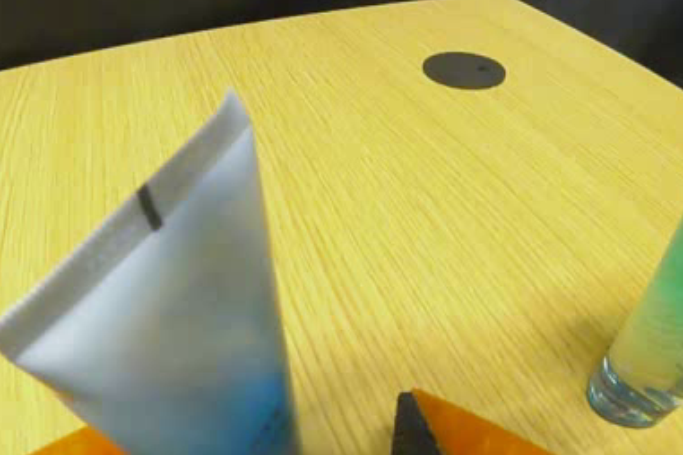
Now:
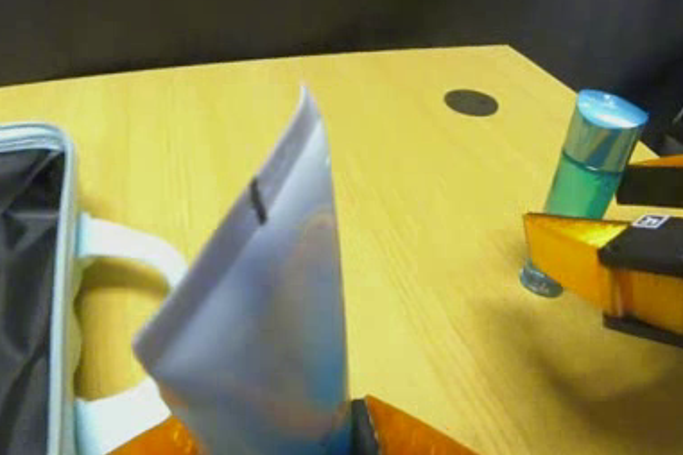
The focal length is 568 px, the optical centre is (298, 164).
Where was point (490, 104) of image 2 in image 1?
[492, 70]
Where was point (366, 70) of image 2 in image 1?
[305, 41]
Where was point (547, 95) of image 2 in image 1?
[571, 53]
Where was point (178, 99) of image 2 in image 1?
[29, 108]
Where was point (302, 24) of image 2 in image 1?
out of view
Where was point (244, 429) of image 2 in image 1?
on the gripper
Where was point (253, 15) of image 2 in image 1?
out of view
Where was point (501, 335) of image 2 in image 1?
out of view
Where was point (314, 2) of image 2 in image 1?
out of view
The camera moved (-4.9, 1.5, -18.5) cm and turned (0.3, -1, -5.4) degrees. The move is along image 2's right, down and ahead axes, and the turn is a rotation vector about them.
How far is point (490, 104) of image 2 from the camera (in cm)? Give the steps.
In image 1: (492, 70)
Lens distortion: too large to triangulate
Estimated depth: about 52.5 cm
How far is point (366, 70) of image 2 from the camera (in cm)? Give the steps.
In image 1: (305, 41)
Lens distortion: too large to triangulate
Estimated depth: about 58.1 cm
